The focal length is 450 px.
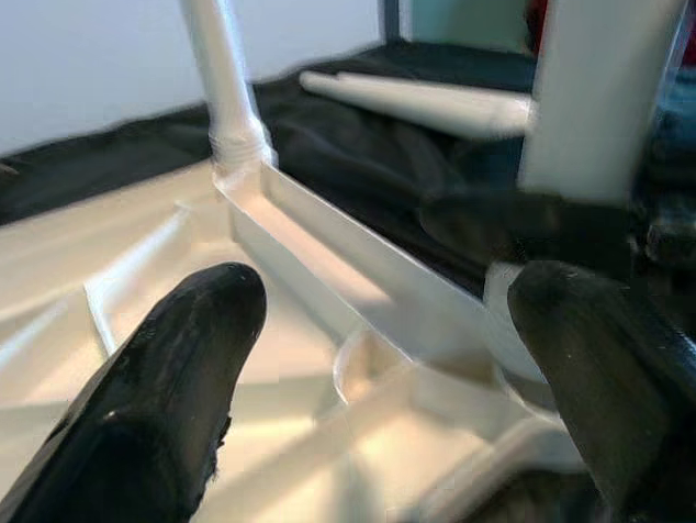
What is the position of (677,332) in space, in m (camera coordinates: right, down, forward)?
(0.049, 0.010, 0.064)

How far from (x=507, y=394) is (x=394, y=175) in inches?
9.53

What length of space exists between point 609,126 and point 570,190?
0.87 inches

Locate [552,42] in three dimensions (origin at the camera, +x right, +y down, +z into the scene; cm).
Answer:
(6.3, -6.7, 13.3)

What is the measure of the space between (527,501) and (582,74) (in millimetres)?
152

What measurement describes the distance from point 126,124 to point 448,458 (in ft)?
1.725

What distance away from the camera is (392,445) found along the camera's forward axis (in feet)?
0.569

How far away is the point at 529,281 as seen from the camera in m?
0.092

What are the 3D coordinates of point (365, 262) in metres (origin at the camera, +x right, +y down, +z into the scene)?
(0.010, 0.001, 0.258)

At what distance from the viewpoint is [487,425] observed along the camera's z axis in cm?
17.5

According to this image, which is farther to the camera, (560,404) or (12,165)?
(12,165)

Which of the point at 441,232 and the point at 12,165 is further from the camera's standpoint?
the point at 12,165

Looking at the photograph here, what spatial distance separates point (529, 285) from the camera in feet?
0.302

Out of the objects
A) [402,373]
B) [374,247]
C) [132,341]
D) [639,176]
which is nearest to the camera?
[132,341]

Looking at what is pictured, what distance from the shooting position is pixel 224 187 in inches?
13.12

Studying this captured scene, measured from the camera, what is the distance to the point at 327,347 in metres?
0.214

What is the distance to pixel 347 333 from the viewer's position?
0.216 m

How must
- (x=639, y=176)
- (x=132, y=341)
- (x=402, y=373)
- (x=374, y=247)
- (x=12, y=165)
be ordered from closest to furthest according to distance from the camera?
(x=132, y=341)
(x=639, y=176)
(x=402, y=373)
(x=374, y=247)
(x=12, y=165)

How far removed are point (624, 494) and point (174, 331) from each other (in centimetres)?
7.3

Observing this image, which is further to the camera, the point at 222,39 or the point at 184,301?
the point at 222,39

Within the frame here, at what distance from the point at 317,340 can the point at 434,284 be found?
0.065 meters

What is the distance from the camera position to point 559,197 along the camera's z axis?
14.1 centimetres

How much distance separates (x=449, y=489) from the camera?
15.6 cm
